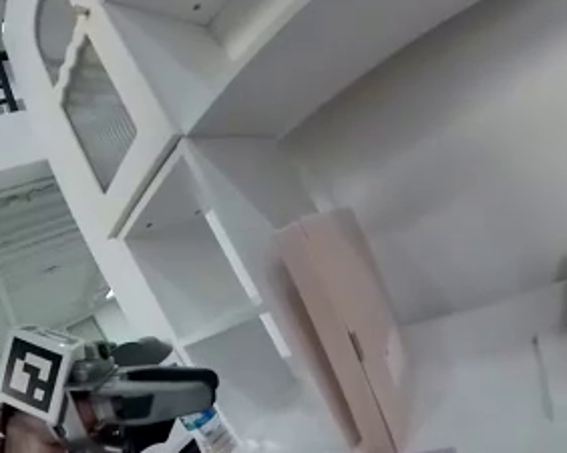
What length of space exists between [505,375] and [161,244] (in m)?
0.655

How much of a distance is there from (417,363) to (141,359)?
0.849 m

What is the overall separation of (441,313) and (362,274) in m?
0.223

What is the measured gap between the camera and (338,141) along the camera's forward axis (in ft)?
1.932

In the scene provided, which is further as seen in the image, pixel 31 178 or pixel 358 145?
pixel 31 178

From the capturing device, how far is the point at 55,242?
8.500 ft

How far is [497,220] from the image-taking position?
45.7 centimetres

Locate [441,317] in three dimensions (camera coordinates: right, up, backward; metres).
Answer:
(0.293, -0.151, -0.511)

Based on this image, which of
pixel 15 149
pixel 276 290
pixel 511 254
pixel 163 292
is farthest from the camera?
pixel 15 149

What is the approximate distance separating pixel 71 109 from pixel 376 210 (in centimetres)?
62.3

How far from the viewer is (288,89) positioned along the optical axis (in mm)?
441

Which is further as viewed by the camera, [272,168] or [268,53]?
[272,168]

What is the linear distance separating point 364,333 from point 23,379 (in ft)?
1.198

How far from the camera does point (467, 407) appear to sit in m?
0.333

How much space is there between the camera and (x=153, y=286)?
1.800ft

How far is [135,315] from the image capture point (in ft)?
4.441

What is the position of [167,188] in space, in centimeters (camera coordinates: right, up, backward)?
(-18.2, 6.7, -48.0)

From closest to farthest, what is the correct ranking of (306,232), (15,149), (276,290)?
(306,232), (276,290), (15,149)

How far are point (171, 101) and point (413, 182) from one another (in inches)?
15.78

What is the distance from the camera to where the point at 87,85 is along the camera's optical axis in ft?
1.615

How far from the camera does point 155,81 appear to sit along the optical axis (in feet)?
1.376

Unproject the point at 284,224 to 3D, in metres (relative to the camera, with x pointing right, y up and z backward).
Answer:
(0.002, 0.004, -0.471)

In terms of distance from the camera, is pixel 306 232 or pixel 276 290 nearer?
pixel 306 232
